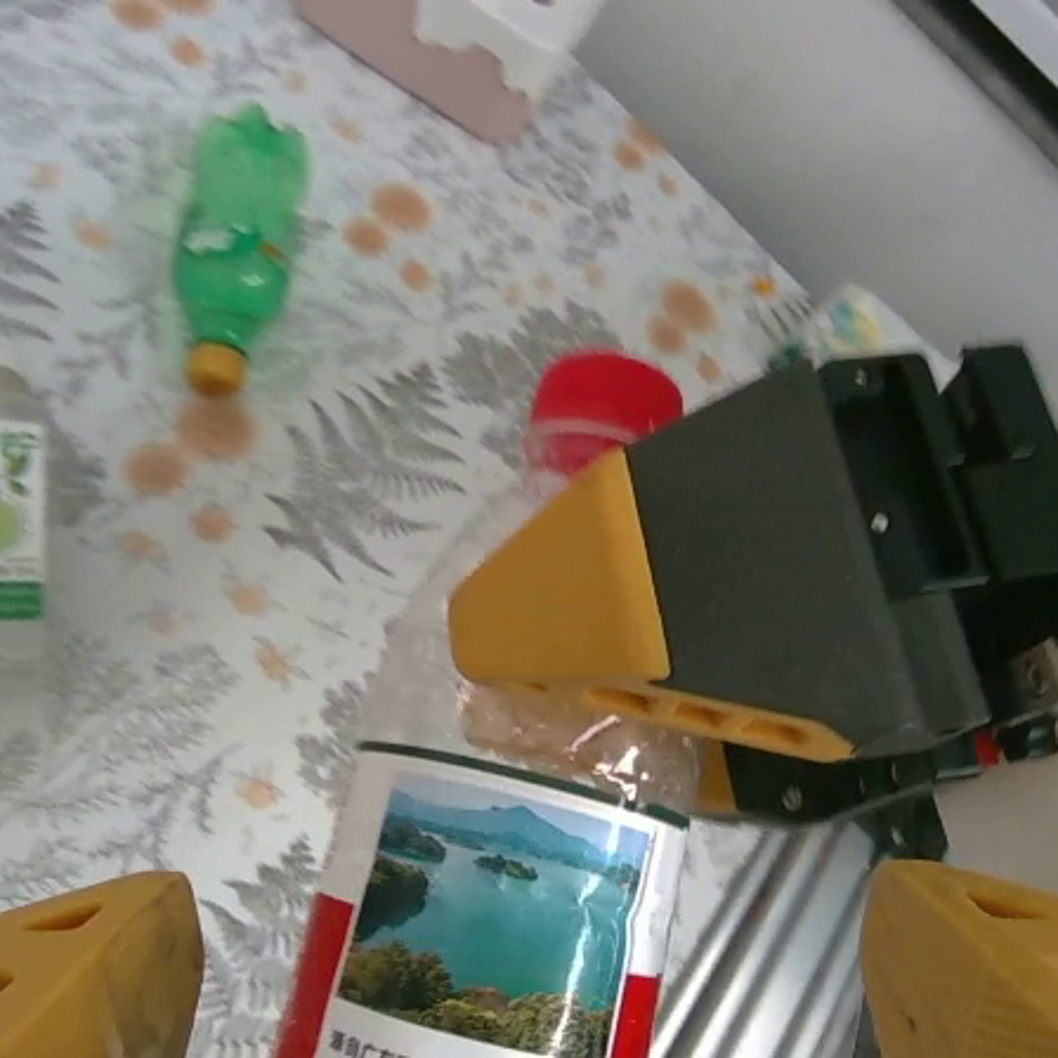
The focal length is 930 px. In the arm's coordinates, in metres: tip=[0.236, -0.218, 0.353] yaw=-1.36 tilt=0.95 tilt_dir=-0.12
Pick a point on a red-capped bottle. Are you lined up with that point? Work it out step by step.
Red-capped bottle: at (478, 978)
Going straight down, the gripper lands at: (381, 944)
Offset right in the picture ≈ 0.013 m
Offset up in the picture ≈ -0.005 m
Picture right, in the arm's axes = (cos(yaw), sin(yaw)) = (cos(-1.36), sin(-1.36)) = (0.209, -0.978)
Picture up, in the arm's axes = (-sin(yaw), cos(yaw)) = (0.978, 0.209)
Move = offset right × picture right + offset up × picture up = 0.013 × (0.209, -0.978) + (-0.005) × (0.978, 0.209) = (-0.002, -0.014) m
New position = tip + move = (0.236, -0.218) + (-0.002, -0.014) = (0.234, -0.232) m
Length of the move = √((-0.002)² + (-0.014)²) = 0.014 m
Lined up (within 0.02 m)? 0.014 < 0.02, so yes
